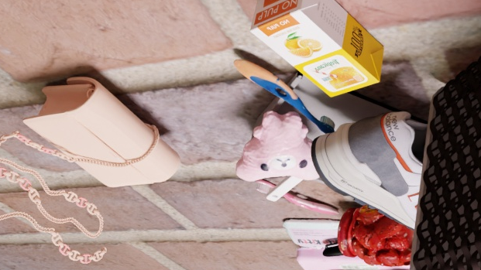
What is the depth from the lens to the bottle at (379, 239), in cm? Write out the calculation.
Opposite edges: (337, 236), (412, 235)
Actual size across the line of sight ≈ 10.2 cm
Apparent size = √((412 - 337)² + (236 - 235)²) = 75 px
Focal length ≈ 710 px
Distance from the camera = focal length · actual size / apparent size = 710 · 10.2 / 75 = 96.6 cm
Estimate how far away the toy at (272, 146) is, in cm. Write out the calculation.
Opposite edges: (235, 172), (317, 172)
Actual size across the line of sight ≈ 9.0 cm
Apparent size = 317 - 235 = 82 px
Distance from the camera = focal length · actual size / apparent size = 710 · 9.0 / 82 = 77.9 cm
